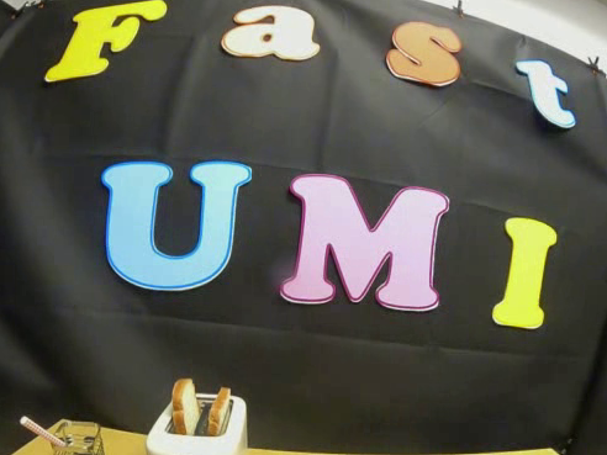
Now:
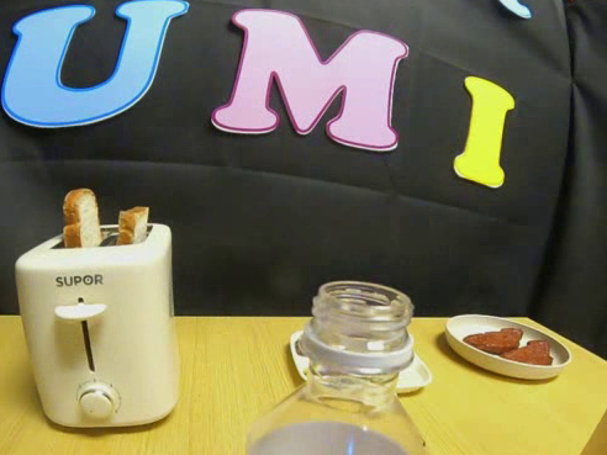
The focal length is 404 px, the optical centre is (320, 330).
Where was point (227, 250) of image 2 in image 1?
[294, 396]
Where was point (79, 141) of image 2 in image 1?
[176, 301]
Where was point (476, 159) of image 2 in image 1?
[515, 304]
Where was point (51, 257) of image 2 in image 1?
[167, 442]
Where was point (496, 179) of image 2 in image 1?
[535, 320]
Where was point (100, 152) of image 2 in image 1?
[193, 313]
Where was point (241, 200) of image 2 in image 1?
[307, 357]
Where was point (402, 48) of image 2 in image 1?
[443, 202]
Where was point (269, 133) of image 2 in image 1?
[328, 303]
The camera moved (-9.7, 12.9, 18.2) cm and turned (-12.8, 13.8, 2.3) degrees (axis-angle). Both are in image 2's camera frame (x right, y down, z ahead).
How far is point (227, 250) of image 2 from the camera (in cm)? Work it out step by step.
Same point in image 1: (294, 396)
Lens distortion: too large to triangulate
Estimated depth ≈ 64.6 cm
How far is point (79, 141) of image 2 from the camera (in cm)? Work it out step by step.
Same point in image 1: (176, 301)
Lens distortion: too large to triangulate
Estimated depth ≈ 47.7 cm
